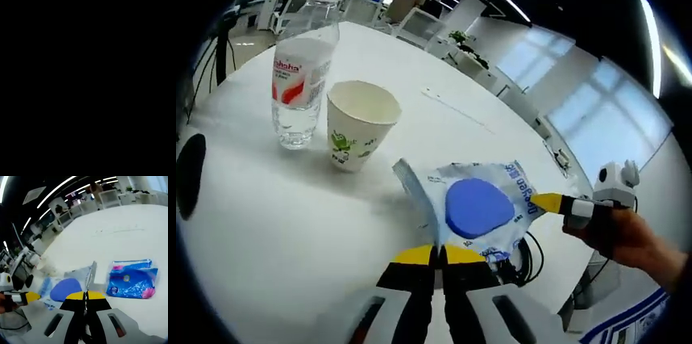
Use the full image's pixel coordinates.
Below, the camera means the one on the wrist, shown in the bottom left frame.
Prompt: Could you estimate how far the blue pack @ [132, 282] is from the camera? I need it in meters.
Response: Approximately 0.15 m

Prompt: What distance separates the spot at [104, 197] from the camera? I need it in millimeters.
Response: Approximately 1226 mm

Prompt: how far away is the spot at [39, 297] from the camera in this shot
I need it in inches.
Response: Approximately 7 in

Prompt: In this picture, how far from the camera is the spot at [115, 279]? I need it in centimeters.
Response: Approximately 18 cm

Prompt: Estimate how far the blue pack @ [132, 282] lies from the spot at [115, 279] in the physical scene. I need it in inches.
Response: Approximately 2 in

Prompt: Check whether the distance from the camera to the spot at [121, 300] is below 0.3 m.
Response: Yes

